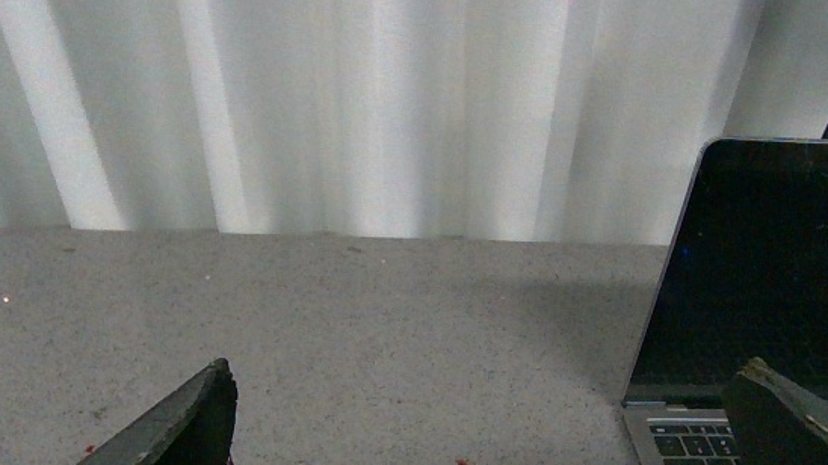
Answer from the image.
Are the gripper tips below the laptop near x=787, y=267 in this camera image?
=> Yes.
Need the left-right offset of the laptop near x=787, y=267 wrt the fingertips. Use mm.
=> The sideways correction needed to align the end effector with the laptop near x=787, y=267 is 208 mm to the right.
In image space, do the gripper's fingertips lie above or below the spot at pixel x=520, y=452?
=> In the image, the gripper's fingertips are above the spot at pixel x=520, y=452.
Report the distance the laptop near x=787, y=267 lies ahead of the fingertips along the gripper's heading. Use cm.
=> The laptop near x=787, y=267 lies ahead of the gripper tips, along the gripper axis, by 23.0 cm.
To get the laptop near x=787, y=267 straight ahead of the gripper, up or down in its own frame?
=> To aim directly at the laptop near x=787, y=267, the end effector must shift, in its own frame, down.
